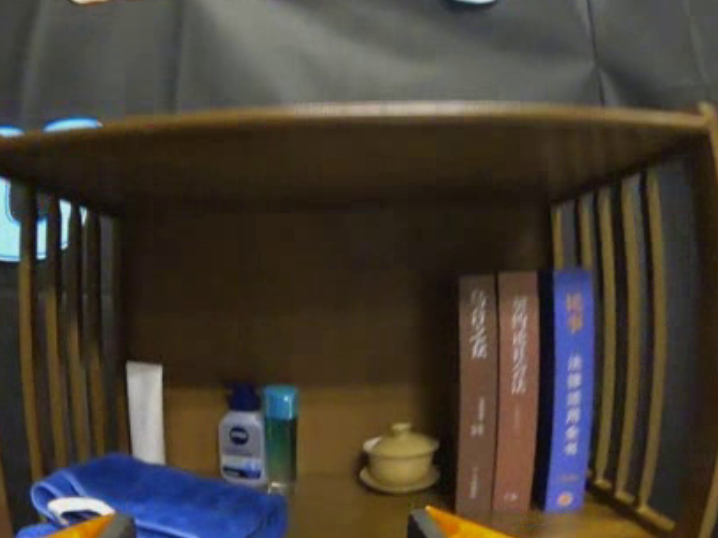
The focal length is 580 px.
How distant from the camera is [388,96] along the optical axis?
1.120 meters

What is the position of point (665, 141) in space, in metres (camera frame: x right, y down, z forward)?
(0.244, -0.113, 0.398)

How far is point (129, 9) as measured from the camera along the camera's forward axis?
42.74 inches

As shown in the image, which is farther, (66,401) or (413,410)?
(413,410)

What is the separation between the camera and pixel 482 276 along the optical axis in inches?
21.25

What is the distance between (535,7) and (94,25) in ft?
3.311

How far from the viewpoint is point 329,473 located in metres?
0.665

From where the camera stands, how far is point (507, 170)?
516 mm

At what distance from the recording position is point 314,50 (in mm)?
1118

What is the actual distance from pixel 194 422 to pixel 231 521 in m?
0.291

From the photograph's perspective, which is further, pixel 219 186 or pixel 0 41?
pixel 0 41

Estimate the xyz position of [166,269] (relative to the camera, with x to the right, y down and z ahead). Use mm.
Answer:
(-237, 0, 688)

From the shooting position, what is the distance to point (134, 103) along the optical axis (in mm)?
1057

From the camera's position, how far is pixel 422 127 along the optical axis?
373 mm

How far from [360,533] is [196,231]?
0.445 meters

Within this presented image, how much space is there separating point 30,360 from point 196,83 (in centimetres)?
83.3

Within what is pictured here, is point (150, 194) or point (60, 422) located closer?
point (60, 422)

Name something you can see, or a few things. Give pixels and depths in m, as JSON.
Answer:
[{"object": "lidded ceramic pot", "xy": [399, 455], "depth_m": 0.590}, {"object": "white tube", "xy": [143, 413], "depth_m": 0.595}, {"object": "wooden cabinet", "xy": [337, 362], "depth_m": 0.689}, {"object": "folded blue towel", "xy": [172, 523], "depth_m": 0.379}]
